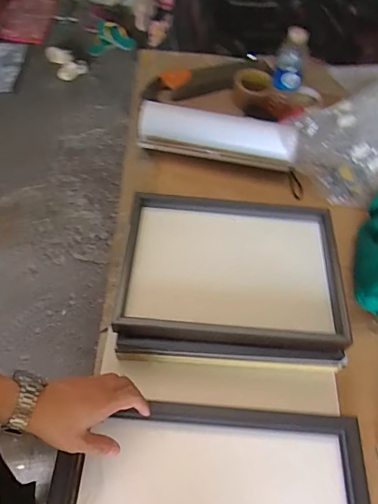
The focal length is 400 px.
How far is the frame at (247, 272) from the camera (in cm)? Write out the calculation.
Opposite edges: (123, 264), (343, 282)
True span ≈ 34.2 cm
Span in the image = √((343 − 123)² + (282 − 264)²) = 221 px
Depth = focal length × true span / span in the image = 400 × 34.2 / 221 = 61.9 cm
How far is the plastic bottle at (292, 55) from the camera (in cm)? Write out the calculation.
Opposite edges: (295, 26), (284, 91)
True span ≈ 13.9 cm
Span in the image = √((295 − 284)² + (91 − 26)²) = 66 px
Depth = focal length × true span / span in the image = 400 × 13.9 / 66 = 84.2 cm
